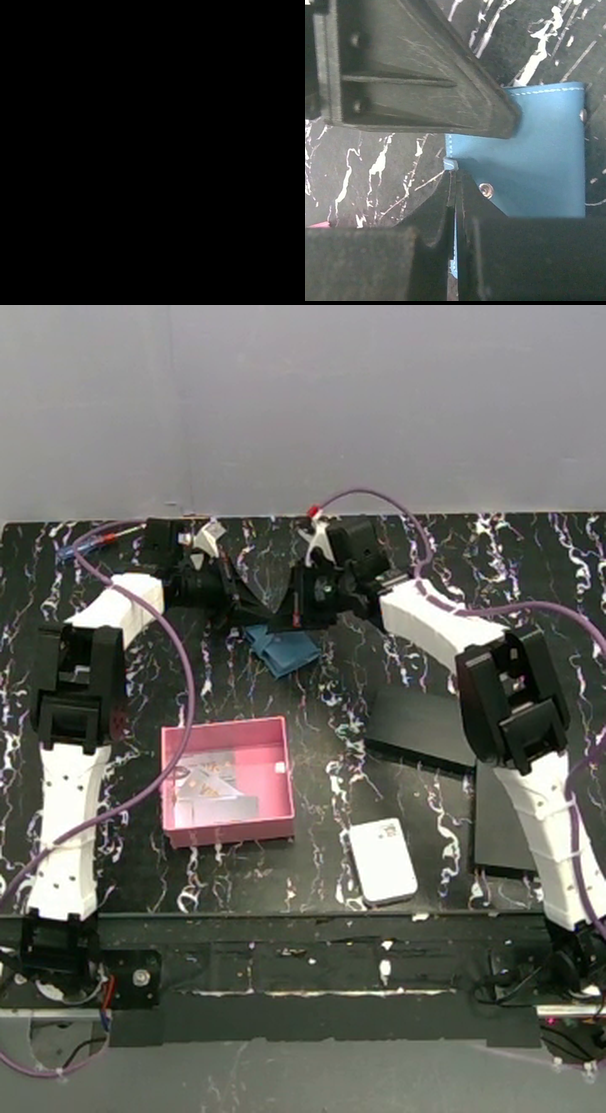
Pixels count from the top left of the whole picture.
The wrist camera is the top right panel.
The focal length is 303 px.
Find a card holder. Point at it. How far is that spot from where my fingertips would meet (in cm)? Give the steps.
Where the fingertips would meet: pixel (445, 173), depth ≈ 14.9 cm
Card holder: pixel (542, 148), depth ≈ 14.5 cm
Ahead = object depth − fingertip depth = 14.5 − 14.9 = -0.4 cm
Right of the fingertips ≈ 4.7 cm
Down from the fingertips ≈ -1.2 cm
Distance = √(ahead² + right² + down²) = √((-0.4)² + 4.7² + (-1.2)²) = 4.9 cm
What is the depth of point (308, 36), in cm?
12.5
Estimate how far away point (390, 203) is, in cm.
25.6
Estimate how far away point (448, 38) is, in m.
0.129
